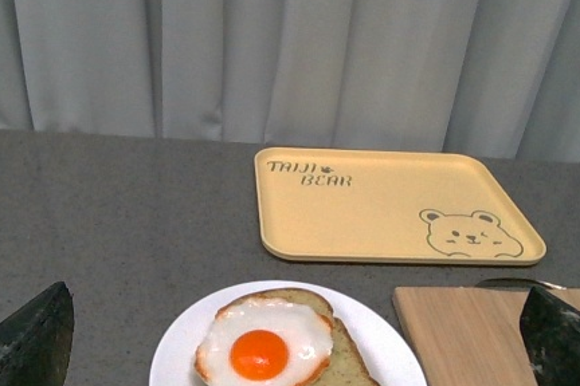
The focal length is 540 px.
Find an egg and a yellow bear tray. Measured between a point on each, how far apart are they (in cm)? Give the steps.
Egg: pixel (263, 350), depth: about 36.7 cm
Yellow bear tray: pixel (332, 204), depth: about 63.9 cm
Gap in the image plane: about 13.6 cm
Depth gap = 63.9 - 36.7 = 27.2 cm
Straight-line distance = sqrt(gap in the image plane^2 + depth gap^2) = sqrt(13.6^2 + 27.2^2) = 30.4 cm
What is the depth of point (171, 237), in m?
0.565
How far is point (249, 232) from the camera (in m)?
0.583
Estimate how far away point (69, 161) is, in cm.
69.3
